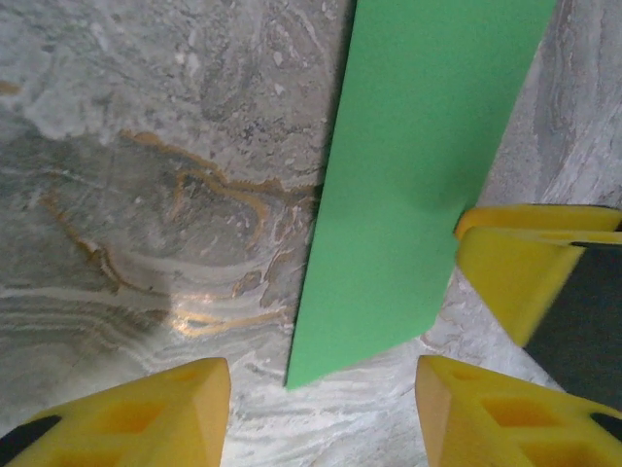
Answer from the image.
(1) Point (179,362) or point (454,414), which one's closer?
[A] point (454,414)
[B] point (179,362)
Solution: A
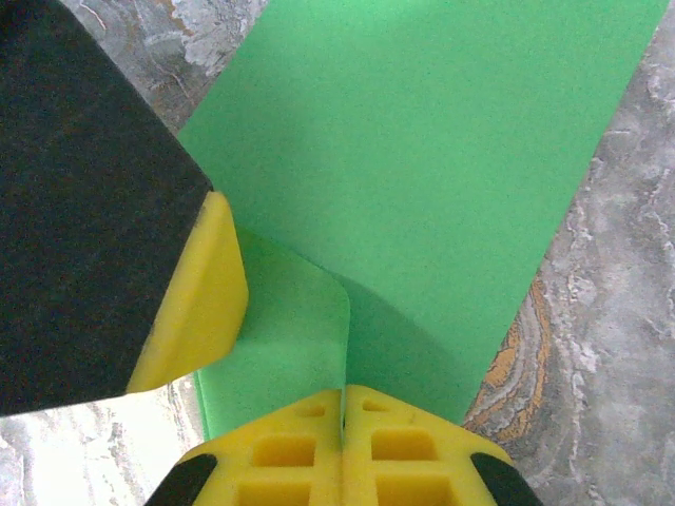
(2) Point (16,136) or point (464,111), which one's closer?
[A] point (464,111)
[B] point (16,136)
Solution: B
